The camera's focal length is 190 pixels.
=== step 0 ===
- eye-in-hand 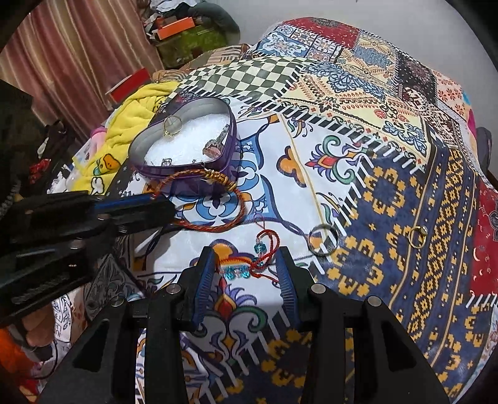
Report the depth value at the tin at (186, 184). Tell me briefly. I'd say 136 millimetres.
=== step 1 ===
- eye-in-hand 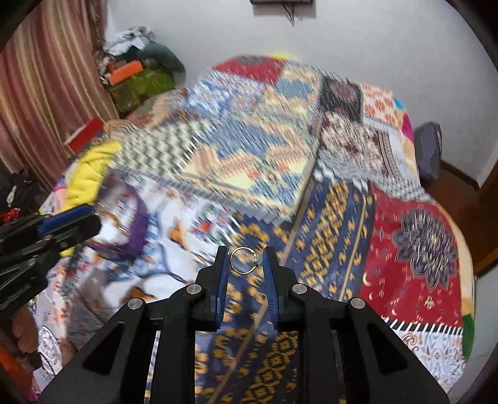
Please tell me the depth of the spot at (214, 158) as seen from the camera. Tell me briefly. Roughly 257 millimetres.
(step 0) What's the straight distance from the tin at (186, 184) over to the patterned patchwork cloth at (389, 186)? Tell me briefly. About 162 millimetres, straight-line.
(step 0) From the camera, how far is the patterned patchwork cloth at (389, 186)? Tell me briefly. 125 millimetres from the camera.
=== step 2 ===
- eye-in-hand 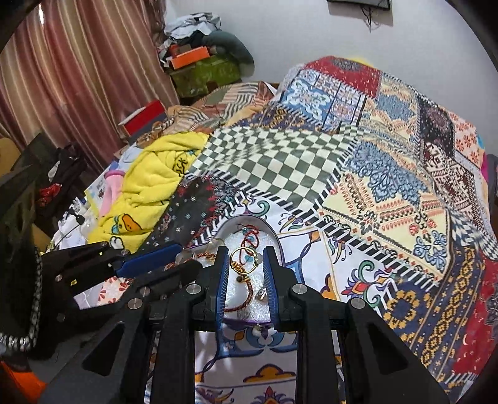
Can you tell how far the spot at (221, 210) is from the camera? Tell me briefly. 229 millimetres or so.
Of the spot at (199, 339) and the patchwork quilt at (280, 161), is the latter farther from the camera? yes
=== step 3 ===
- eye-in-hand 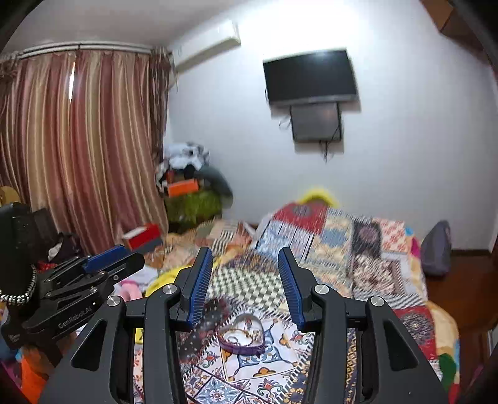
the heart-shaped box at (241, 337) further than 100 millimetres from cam yes
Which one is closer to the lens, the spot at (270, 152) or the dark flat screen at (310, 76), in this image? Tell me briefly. The dark flat screen at (310, 76), I think.
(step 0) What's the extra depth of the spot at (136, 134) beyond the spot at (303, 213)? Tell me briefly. The spot at (136, 134) sits 228 millimetres further back.
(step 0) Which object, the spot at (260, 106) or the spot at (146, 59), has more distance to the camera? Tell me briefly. The spot at (146, 59) is the more distant one.
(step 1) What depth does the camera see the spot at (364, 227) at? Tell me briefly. About 180 millimetres from the camera.
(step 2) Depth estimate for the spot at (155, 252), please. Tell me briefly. The spot at (155, 252) sits about 134 millimetres away.
